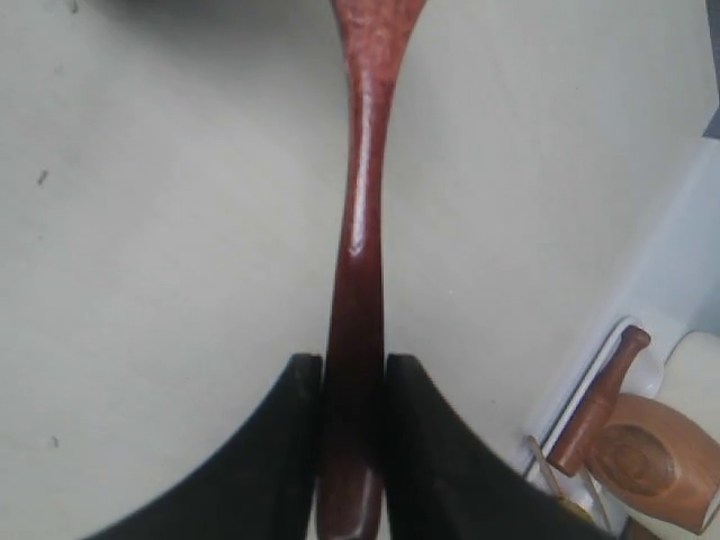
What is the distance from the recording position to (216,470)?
7.4cm

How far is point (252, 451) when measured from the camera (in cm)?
7.8

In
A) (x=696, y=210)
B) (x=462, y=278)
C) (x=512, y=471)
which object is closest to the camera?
(x=512, y=471)

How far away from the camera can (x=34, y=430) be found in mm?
202

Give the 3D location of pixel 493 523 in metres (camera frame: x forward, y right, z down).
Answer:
(0.062, 0.015, 0.031)

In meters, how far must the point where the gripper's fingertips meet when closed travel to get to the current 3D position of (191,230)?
0.121

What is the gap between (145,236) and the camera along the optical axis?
20.5 cm

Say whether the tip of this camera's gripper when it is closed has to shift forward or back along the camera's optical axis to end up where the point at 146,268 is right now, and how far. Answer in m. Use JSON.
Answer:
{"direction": "forward", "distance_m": 0.089}

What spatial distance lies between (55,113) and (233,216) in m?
0.073

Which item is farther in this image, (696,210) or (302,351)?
(696,210)

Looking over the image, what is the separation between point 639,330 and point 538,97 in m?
0.264

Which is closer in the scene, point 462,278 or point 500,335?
point 462,278

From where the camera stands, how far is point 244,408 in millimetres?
264

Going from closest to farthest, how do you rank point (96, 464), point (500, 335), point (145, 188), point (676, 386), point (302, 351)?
point (145, 188) → point (96, 464) → point (302, 351) → point (500, 335) → point (676, 386)

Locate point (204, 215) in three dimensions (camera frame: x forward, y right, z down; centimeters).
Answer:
(21.7, -6.0, -1.3)

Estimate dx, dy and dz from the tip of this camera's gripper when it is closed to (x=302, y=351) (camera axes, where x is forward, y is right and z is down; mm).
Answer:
(155, -28, 20)

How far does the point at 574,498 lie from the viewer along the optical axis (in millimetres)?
559

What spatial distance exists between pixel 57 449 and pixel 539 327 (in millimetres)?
337

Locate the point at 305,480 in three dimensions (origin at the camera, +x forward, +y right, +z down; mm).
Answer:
(87, -8, 36)

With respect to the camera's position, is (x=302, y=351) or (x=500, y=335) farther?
(x=500, y=335)

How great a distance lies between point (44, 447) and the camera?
0.677ft

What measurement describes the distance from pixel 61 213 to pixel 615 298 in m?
0.451

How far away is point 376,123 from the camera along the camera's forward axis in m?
0.117

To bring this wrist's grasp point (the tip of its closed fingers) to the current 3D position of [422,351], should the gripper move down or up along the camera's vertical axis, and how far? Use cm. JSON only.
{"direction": "down", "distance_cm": 3.2}

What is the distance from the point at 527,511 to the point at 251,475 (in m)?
0.034

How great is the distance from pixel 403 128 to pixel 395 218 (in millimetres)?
46

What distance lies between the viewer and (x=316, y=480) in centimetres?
10.3
